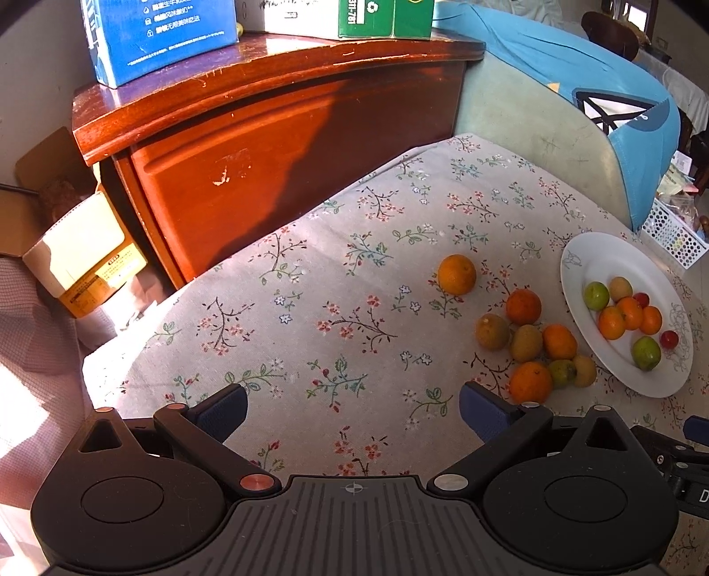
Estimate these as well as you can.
Estimate the camera's range to the wooden cabinet near (x=275, y=146). Measure in cm. -> From the viewpoint of this photo, the wooden cabinet near (x=275, y=146) is 26.6 cm away.
Depth difference? the point at (x=129, y=317) vs. the point at (x=341, y=438). Measure in cm. -> The extra depth of the point at (x=129, y=317) over the point at (x=341, y=438) is 17.2 cm.
Where along the depth axis is the point at (x=325, y=449), counting from the camera (cm)? -> Measured from the camera, the point at (x=325, y=449) is 20.0 cm away.
Is it the point at (x=310, y=23) or the point at (x=515, y=463) that's farther from the camera? -> Between the point at (x=310, y=23) and the point at (x=515, y=463), the greater distance from the camera belongs to the point at (x=310, y=23).
Is the gap between the camera and the point at (x=391, y=353) smaller than 60 cm? -> yes
what's the real distance the wooden cabinet near (x=275, y=146) to the point at (x=129, y=317)
Measure in cm. -> The 3D distance between the wooden cabinet near (x=275, y=146) and the point at (x=129, y=317) comes to 30.5 cm.
